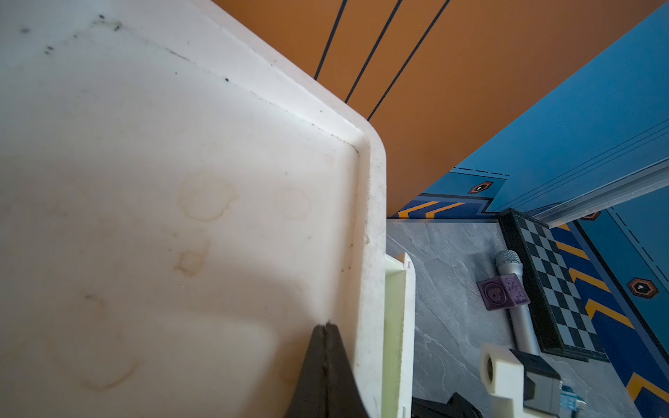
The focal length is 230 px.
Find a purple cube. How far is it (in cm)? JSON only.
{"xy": [502, 291], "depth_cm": 46.6}
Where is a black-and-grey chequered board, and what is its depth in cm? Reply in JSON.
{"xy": [577, 331], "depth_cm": 51.8}
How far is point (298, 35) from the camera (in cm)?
16.6
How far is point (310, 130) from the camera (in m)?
0.145
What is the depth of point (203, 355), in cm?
8.1
